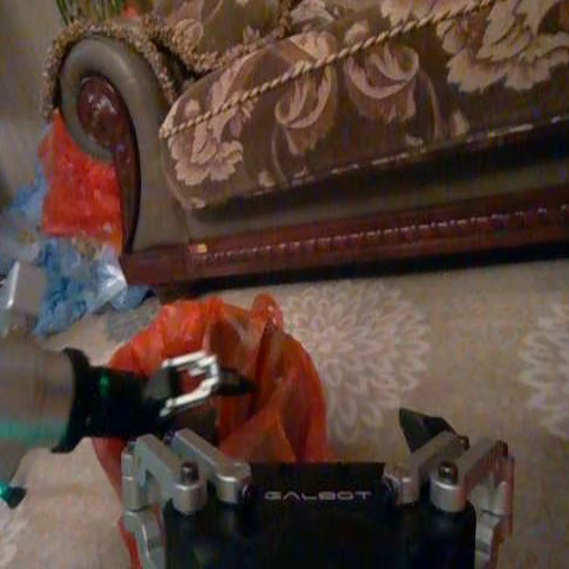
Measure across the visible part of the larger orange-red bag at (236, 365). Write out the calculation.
True span ~ 24.8 cm
Opposite edges: (161, 309), (325, 432)
Span in pixels = sqrt((325 - 161)**2 + (432 - 309)**2) = 205 px
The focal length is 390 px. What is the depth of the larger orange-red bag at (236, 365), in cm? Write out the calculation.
Depth = focal length * true span / span in pixels = 390 * 24.8 / 205 = 47.2 cm
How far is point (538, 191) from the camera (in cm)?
76.9
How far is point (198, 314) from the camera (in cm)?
51.5
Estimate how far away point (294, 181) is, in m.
0.833
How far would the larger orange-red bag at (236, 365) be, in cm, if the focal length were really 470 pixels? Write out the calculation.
Depth = focal length * true span / span in pixels = 470 * 24.8 / 205 = 56.9 cm
